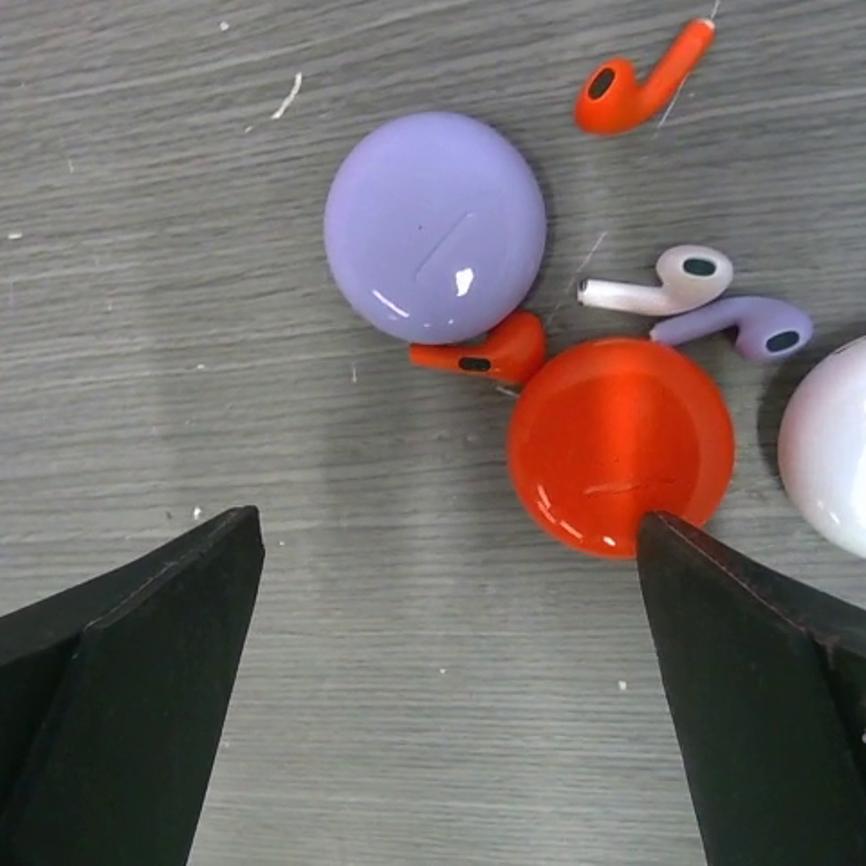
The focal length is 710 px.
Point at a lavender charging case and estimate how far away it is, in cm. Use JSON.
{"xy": [437, 215], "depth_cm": 14.8}
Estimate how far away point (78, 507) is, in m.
0.207
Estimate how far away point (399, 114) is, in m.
0.165
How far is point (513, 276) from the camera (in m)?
0.150
